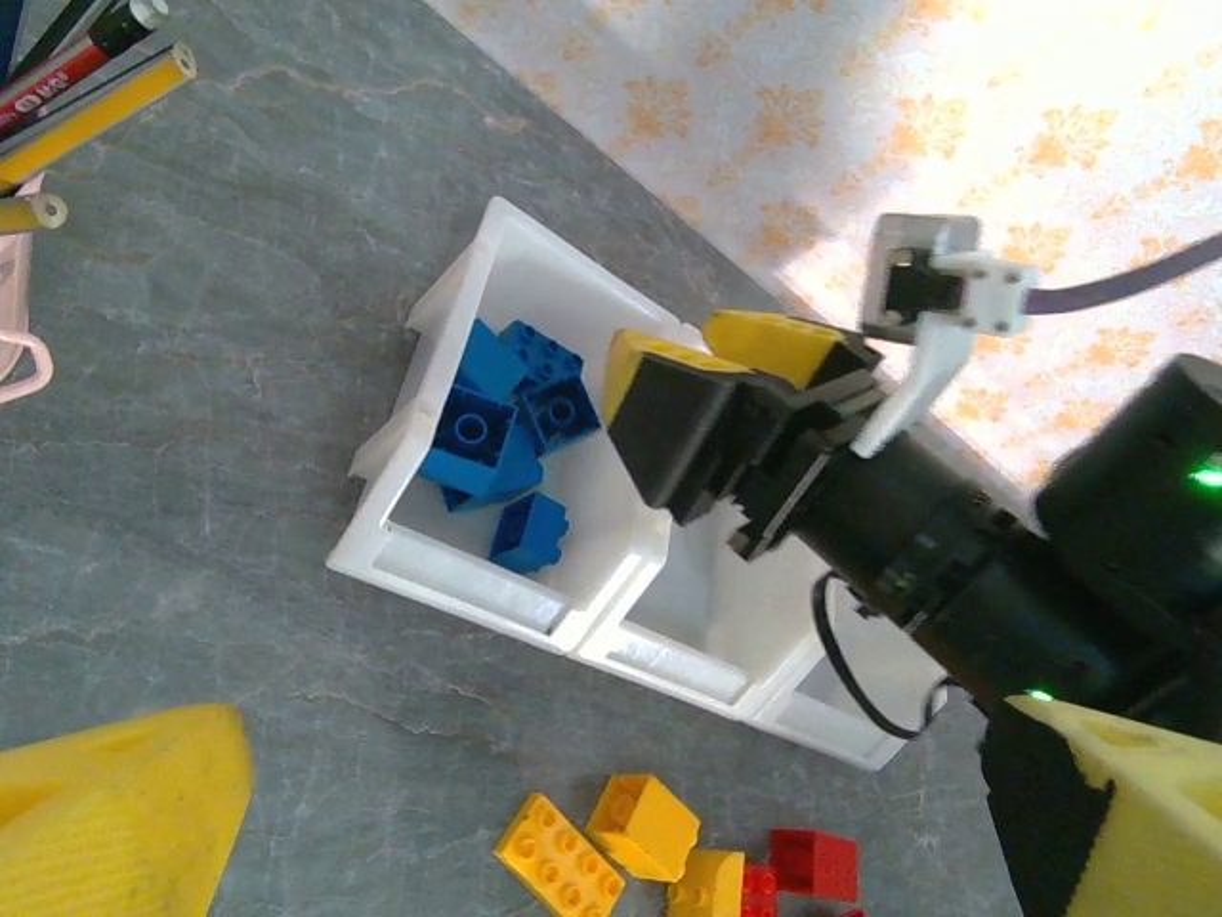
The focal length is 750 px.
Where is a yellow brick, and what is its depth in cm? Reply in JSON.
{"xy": [642, 826], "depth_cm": 34.9}
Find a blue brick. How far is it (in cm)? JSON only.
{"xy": [531, 526], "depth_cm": 36.2}
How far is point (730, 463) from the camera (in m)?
0.26
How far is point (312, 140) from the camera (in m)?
0.40
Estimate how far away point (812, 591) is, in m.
0.40
